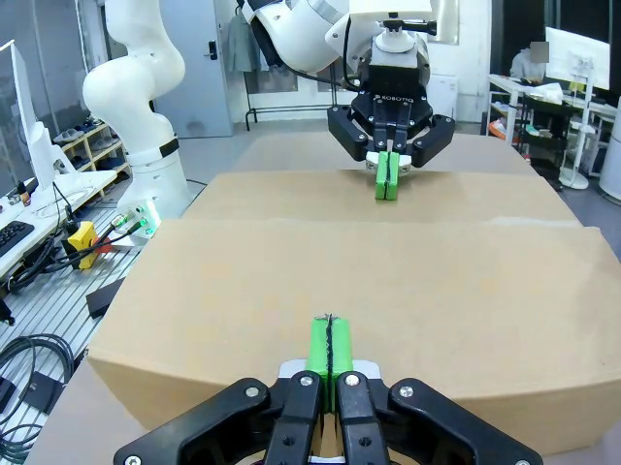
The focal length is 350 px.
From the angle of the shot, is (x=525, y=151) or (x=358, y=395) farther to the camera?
(x=525, y=151)

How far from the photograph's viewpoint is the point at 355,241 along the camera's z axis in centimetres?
23.8

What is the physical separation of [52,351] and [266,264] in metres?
0.522

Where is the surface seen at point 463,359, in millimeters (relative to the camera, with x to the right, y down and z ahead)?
(73, 57, 153)

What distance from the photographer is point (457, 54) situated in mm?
3345

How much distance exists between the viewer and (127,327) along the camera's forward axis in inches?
7.34

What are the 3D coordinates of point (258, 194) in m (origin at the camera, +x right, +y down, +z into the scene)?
(-0.048, -0.042, 0.315)

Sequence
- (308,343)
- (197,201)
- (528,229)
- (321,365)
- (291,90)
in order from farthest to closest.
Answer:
(291,90), (197,201), (528,229), (308,343), (321,365)

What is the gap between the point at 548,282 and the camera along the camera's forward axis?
187mm

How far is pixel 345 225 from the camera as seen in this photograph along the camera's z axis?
0.841ft

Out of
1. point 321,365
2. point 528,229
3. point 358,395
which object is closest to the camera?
point 358,395

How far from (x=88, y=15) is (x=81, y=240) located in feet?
12.244

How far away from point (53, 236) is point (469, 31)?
414.7cm

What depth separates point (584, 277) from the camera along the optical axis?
0.609 ft

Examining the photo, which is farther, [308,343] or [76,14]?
[76,14]

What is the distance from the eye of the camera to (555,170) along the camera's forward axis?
7.718 ft

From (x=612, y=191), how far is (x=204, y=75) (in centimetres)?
407.9

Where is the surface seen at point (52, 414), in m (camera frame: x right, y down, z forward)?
(-0.237, 0.159, 0.231)

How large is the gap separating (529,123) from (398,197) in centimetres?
279.3

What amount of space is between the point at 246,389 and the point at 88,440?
9.28 inches

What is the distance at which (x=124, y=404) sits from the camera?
0.657 feet

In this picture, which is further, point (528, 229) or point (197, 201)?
point (197, 201)

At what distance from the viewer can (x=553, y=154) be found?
2.366 m
